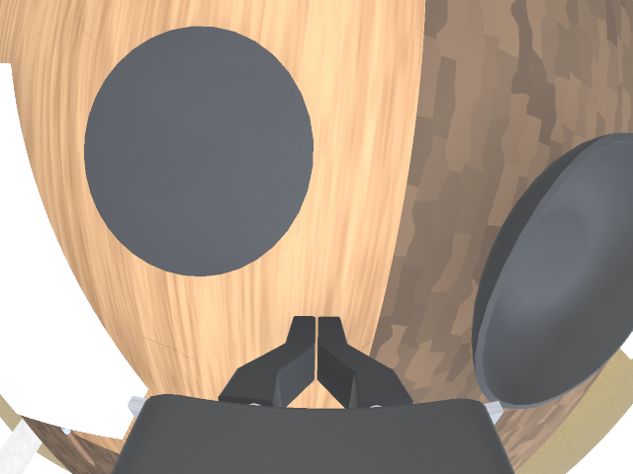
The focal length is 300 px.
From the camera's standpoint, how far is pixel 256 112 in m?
0.092

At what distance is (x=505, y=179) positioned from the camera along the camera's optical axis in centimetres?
10.5

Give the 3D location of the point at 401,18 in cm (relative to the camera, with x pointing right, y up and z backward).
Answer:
(3.0, 7.8, -8.3)

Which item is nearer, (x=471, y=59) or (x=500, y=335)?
(x=471, y=59)

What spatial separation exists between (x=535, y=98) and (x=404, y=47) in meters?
0.062

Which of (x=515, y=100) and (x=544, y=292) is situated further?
(x=544, y=292)

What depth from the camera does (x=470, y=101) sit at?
0.309 ft

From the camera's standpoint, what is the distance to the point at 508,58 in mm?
87

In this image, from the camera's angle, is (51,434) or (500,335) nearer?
(500,335)

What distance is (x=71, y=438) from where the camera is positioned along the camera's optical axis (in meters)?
0.185

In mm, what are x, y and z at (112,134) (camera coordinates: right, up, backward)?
(-80, 40, -93)

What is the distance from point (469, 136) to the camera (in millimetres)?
99

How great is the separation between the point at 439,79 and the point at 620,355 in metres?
2.893

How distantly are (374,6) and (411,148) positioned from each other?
5.5cm

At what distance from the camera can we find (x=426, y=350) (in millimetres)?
135

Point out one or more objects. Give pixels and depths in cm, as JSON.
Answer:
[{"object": "coaster", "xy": [199, 151], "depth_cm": 9.7}, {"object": "bowl", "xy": [559, 278], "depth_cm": 11.8}, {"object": "pencil", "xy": [77, 444], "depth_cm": 19.1}]

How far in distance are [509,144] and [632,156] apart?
60 millimetres

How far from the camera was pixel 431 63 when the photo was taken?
0.295 feet
